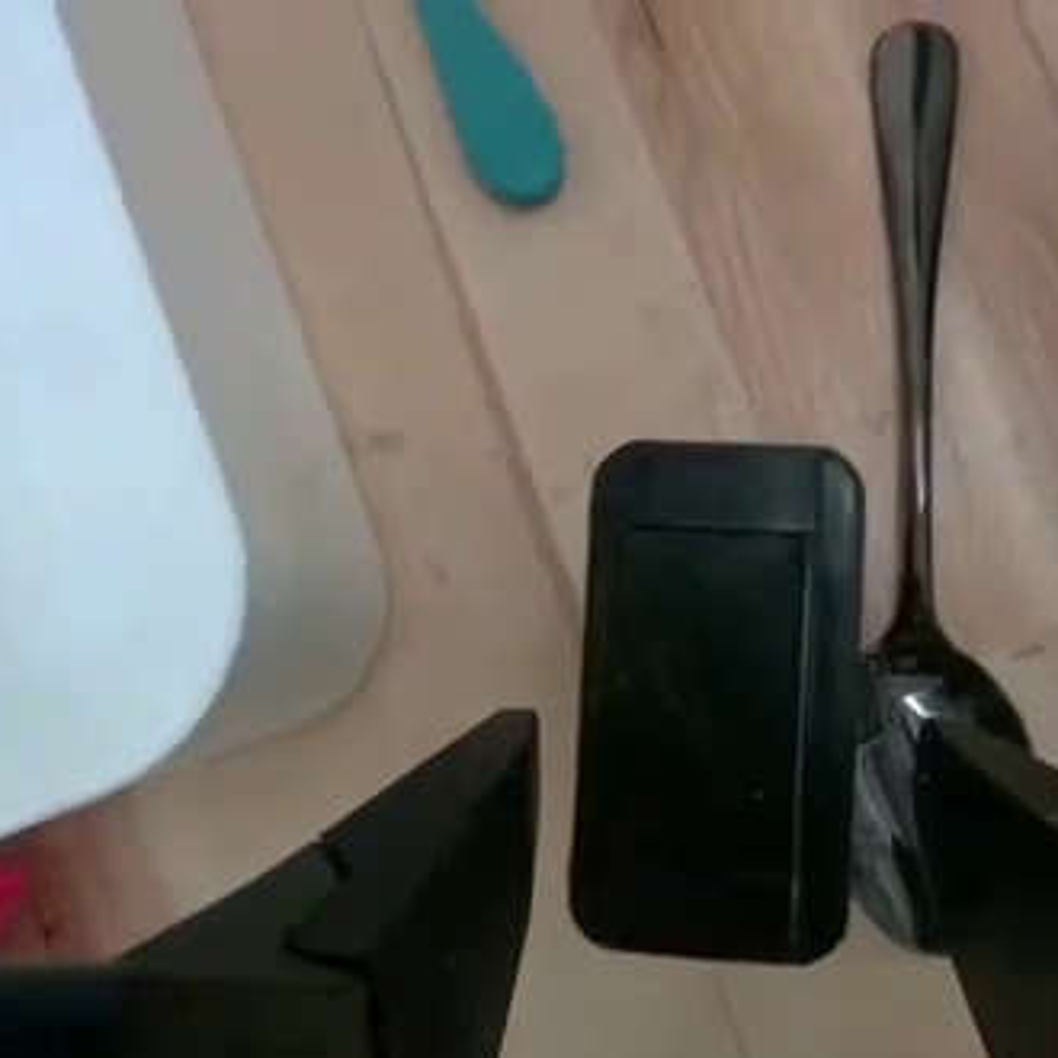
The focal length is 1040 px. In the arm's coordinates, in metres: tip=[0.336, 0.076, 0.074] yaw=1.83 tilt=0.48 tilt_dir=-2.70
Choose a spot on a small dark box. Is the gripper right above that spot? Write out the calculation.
Small dark box: at (713, 694)
Where the gripper would land: (735, 753)
Gap right in the picture: about -0.002 m
Gap up in the picture: about 0.007 m
Picture right, in the arm's axes = (cos(yaw), sin(yaw)) = (cos(1.83), sin(1.83)) = (-0.256, 0.967)
Picture up, in the arm's axes = (-sin(yaw), cos(yaw)) = (-0.967, -0.256)
Move = gap right * picture right + gap up * picture up = -0.002 * (-0.256, 0.967) + 0.007 * (-0.967, -0.256) = (-0.006, -0.004) m
Target = tip + move = (0.336, 0.076) + (-0.006, -0.004) = (0.330, 0.072) m
Length of the move = sqrt((-0.006)^2 + (-0.004)^2) = 0.007 m
Lined up (within 0.02 m)? 0.007 < 0.02, so yes
